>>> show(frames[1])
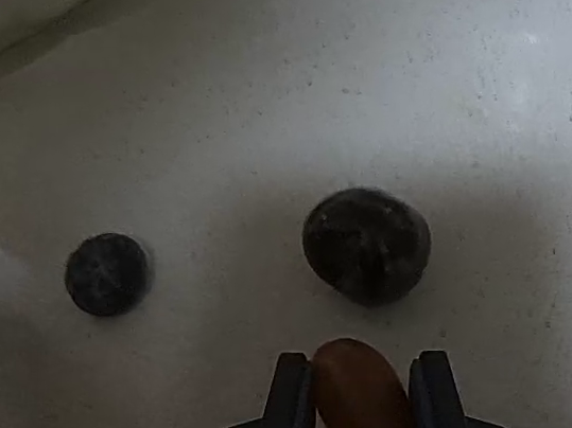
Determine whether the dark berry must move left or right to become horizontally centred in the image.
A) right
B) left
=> A
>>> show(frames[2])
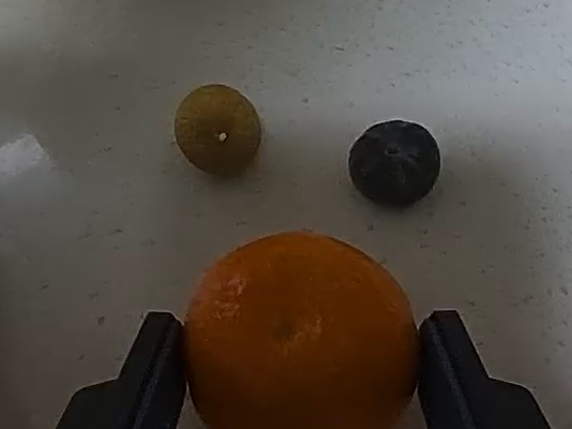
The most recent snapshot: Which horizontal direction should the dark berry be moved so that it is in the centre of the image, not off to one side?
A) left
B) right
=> A
